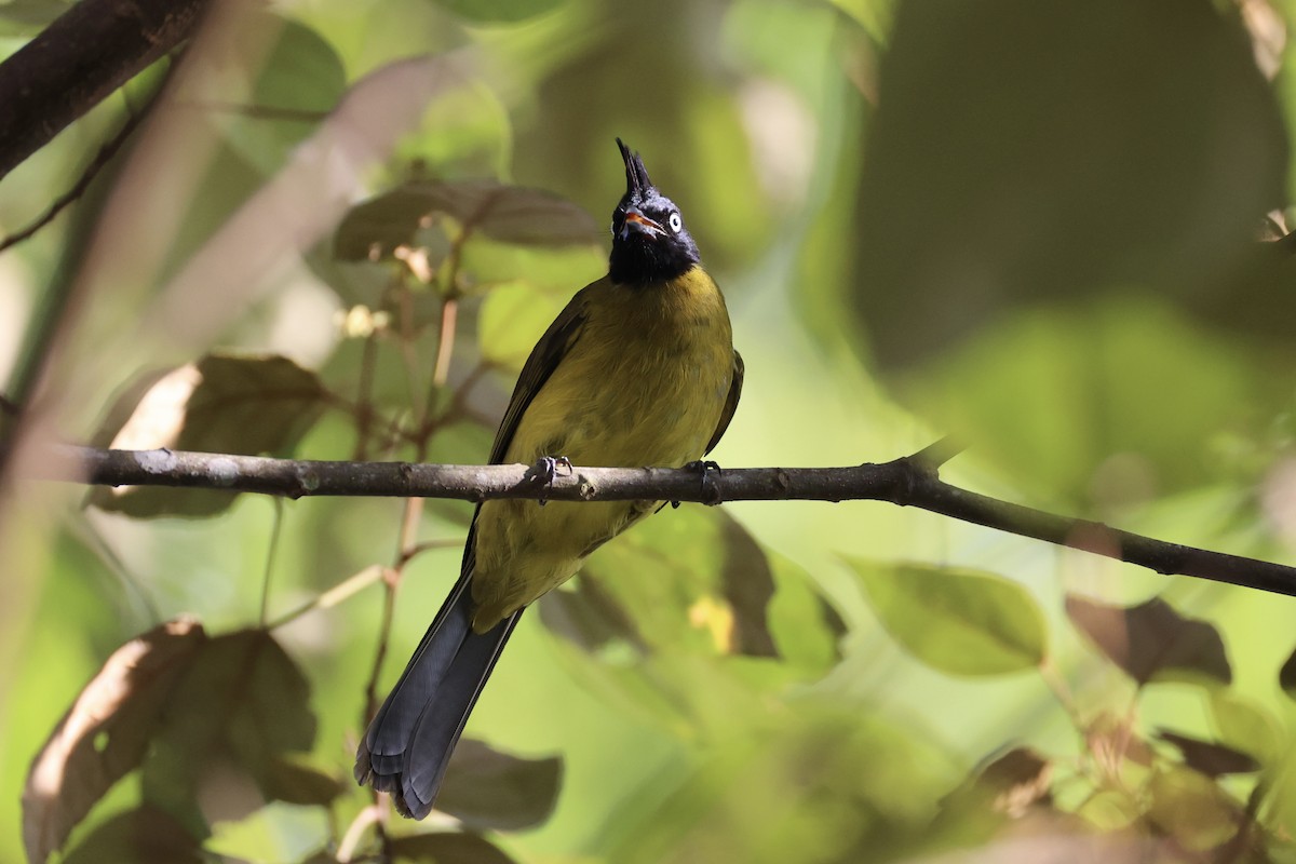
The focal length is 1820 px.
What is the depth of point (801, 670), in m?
0.397
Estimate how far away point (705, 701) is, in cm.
41.1
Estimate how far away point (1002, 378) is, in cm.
26.2
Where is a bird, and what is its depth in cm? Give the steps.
Location: (568, 414)
Opposite edges: (387, 792), (692, 242)
Size in pixels = √((692 − 387)² + (792 − 242)²) = 629 px
Physical size ≈ 16.4 cm
Distance = focal length × physical size / size in pixels = 1820 × 16.4 / 629 = 47.5 cm
